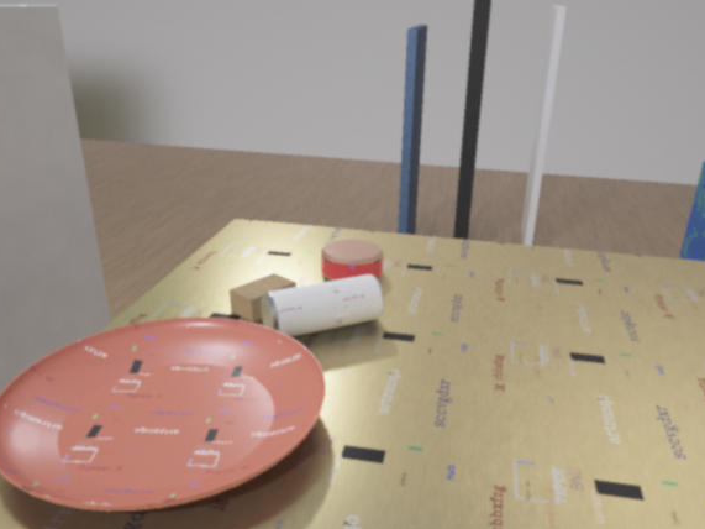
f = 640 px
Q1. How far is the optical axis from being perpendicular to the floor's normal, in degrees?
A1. Approximately 23 degrees.

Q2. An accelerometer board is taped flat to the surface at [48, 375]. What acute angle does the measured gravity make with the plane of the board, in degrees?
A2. Approximately 54 degrees.

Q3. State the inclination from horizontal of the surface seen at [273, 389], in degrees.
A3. Approximately 18 degrees.

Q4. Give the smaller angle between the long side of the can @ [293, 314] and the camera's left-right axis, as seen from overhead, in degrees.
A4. Approximately 25 degrees.

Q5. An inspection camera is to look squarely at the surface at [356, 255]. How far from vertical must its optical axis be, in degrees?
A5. Approximately 2 degrees.

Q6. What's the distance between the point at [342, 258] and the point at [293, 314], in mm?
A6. Approximately 171 mm.

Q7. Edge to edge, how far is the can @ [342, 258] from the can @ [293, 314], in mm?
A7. Approximately 66 mm.

